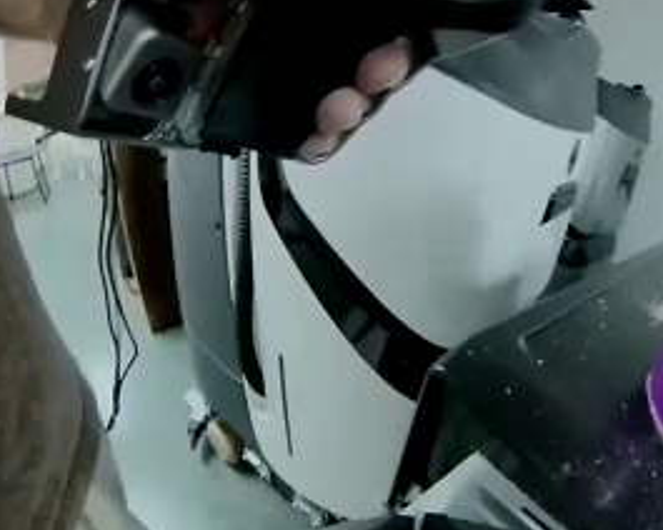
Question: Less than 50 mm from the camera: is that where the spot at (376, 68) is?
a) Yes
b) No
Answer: b

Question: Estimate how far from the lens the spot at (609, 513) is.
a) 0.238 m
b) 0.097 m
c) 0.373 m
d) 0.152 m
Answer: b

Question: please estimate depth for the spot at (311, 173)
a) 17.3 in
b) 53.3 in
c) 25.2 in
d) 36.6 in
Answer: a

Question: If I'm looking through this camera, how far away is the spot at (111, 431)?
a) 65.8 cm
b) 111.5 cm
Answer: b

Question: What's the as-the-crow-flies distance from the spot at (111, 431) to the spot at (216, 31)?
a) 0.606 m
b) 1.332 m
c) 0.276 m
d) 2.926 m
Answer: b

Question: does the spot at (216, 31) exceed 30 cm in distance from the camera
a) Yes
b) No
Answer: b

